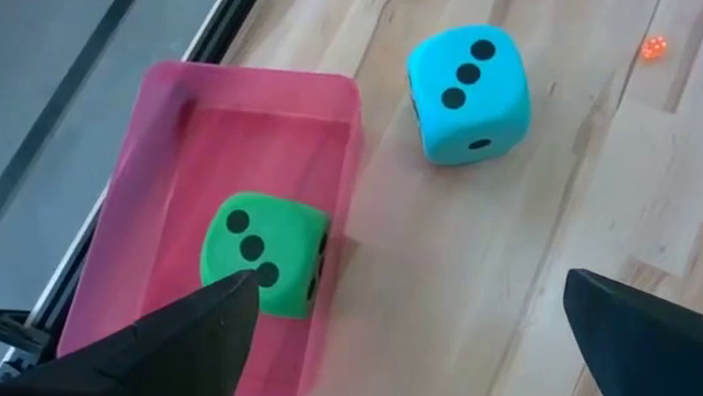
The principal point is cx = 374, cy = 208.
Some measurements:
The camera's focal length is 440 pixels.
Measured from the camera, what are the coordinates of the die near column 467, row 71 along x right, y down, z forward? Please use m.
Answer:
(0.066, -0.097, 0.316)
